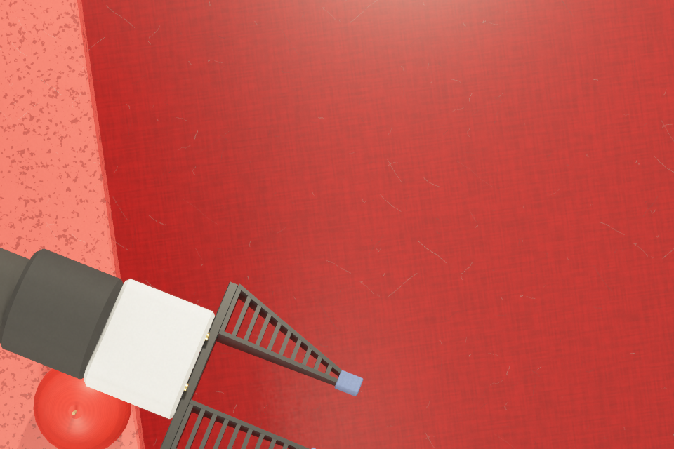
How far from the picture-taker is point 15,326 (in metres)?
0.989

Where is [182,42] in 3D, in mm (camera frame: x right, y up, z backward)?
(-190, 224, -2066)

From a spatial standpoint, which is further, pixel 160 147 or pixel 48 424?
pixel 160 147

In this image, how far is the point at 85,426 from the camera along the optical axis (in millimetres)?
1306

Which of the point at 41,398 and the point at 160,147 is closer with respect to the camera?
the point at 41,398

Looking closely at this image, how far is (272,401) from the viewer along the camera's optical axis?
6.803ft

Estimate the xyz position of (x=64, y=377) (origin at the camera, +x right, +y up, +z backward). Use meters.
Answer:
(-0.213, -0.120, -1.313)

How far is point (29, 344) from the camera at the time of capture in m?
0.993

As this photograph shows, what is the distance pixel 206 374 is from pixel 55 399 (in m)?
0.770

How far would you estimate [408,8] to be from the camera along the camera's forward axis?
2.065m

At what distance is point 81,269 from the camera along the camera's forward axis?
39.62 inches

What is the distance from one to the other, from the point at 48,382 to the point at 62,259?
330mm

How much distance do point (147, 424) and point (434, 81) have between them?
553 mm

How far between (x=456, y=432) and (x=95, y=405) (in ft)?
2.776

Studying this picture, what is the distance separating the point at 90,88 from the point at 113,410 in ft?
0.877

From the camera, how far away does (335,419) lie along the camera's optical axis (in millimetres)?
2074

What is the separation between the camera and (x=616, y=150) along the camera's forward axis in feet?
6.784

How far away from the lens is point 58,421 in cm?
130.6

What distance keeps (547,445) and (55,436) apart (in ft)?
2.972

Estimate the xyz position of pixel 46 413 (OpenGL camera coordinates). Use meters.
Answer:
(-0.226, -0.147, -1.310)
